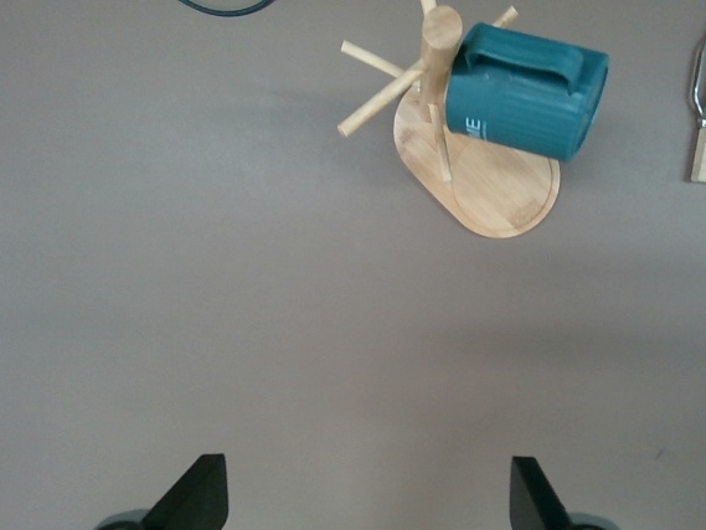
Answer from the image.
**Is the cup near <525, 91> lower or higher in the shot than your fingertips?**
Higher.

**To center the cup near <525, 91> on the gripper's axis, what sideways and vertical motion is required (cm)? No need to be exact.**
Right 9 centimeters; up 19 centimeters.

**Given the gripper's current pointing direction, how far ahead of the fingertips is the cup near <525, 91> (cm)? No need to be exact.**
About 17 centimeters.

